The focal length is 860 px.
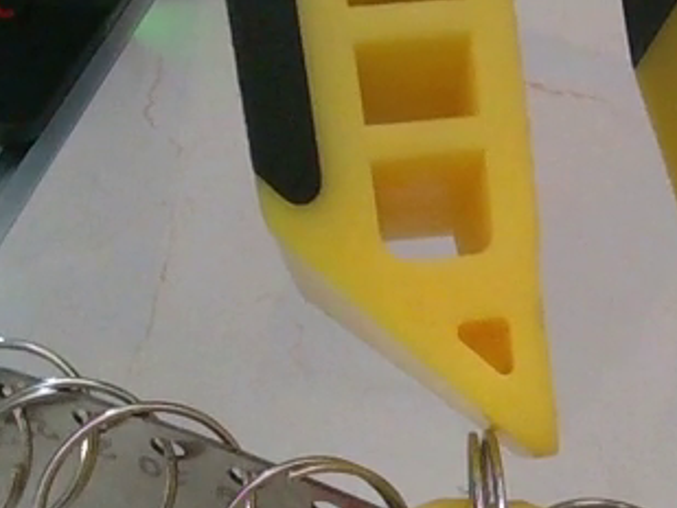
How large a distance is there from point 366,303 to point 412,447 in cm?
21.6

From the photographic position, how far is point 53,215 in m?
0.33

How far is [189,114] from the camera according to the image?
37.4cm

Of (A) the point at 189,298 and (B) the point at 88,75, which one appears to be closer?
(A) the point at 189,298

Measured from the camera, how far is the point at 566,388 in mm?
317

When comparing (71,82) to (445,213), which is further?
(71,82)

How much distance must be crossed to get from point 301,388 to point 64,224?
10.4 centimetres

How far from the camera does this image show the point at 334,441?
28.5 cm

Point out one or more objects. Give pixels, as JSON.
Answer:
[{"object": "wire ring", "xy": [485, 478]}]

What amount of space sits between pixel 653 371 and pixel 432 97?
0.28 metres

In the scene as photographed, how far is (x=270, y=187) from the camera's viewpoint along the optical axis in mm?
80

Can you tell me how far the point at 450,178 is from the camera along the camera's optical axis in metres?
0.09

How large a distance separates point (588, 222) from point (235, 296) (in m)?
0.17

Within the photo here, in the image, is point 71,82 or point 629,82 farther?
point 629,82

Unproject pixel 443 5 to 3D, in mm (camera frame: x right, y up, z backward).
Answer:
(10, 23, -78)

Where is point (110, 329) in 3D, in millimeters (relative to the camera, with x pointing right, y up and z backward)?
(-73, -25, -298)

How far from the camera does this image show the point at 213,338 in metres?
0.30

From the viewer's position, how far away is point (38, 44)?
1.200 feet
